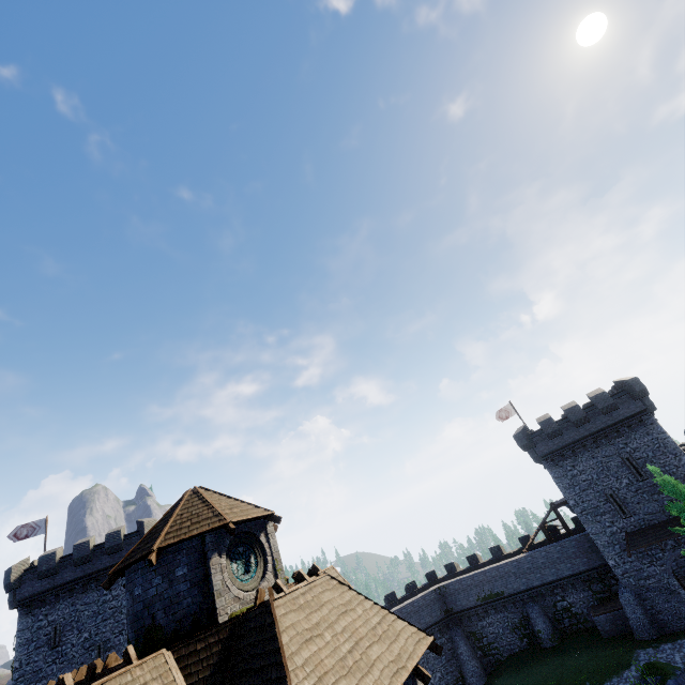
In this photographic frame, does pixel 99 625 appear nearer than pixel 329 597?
No

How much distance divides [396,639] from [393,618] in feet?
2.72

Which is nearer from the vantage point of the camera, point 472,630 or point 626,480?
point 626,480

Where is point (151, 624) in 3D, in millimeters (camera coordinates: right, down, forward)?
(-6149, 9077, 11023)

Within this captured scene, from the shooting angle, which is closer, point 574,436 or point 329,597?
point 329,597

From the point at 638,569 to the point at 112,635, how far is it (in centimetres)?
4400

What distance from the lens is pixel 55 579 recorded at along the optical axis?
29.9 m

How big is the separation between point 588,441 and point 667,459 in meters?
5.45

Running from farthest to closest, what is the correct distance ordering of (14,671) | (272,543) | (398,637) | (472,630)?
(472,630) > (14,671) > (272,543) > (398,637)

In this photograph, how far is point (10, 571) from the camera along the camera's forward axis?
96.2ft

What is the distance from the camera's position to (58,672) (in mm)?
27172

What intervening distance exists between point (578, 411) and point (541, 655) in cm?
2191

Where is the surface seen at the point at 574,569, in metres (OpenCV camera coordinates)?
(21.86, 21.46, 32.31)

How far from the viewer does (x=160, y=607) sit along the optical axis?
11.1m

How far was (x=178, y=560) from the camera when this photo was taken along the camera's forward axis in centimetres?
1173

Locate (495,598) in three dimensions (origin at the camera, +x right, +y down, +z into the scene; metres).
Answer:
(15.52, 26.08, 34.84)

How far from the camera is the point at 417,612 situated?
3616cm

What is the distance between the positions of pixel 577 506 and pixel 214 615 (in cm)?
3287

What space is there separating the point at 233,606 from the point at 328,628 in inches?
136

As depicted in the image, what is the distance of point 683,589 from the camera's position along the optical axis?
26875 mm

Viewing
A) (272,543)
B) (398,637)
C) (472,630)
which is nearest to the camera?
(398,637)

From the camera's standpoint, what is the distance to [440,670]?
34.2m

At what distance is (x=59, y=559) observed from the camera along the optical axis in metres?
30.7
